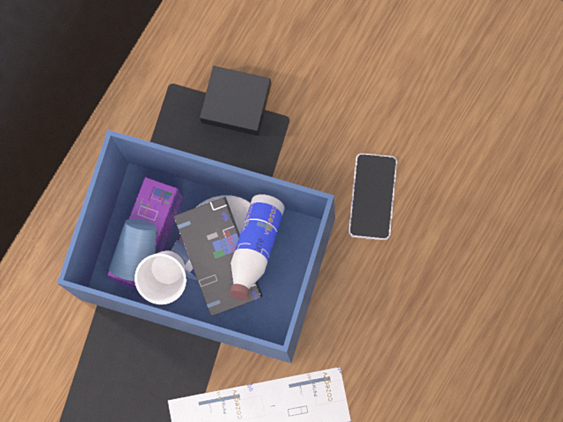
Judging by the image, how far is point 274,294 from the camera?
2715mm

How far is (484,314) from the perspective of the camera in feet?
8.850

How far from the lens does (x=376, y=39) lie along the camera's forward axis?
2.790 meters

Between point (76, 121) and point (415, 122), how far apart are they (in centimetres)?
104.1

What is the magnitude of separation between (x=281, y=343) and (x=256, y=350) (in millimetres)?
76

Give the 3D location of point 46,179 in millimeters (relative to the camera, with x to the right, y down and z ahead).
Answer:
(-528, -70, 3563)

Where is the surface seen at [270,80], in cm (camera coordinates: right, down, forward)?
(-1.9, -22.6, 275.1)

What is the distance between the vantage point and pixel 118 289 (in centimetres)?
272.7

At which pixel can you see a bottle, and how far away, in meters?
(255,243), 2.514 meters

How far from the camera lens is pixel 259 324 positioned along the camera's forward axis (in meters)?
2.707

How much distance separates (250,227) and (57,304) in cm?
41.2

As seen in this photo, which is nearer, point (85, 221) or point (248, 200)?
point (85, 221)

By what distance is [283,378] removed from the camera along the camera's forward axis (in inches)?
105.95

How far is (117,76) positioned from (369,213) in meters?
0.508

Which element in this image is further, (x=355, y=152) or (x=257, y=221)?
(x=355, y=152)

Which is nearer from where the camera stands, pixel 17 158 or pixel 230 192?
pixel 230 192

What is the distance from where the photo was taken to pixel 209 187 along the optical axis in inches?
108.35

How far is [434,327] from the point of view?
269.7 cm
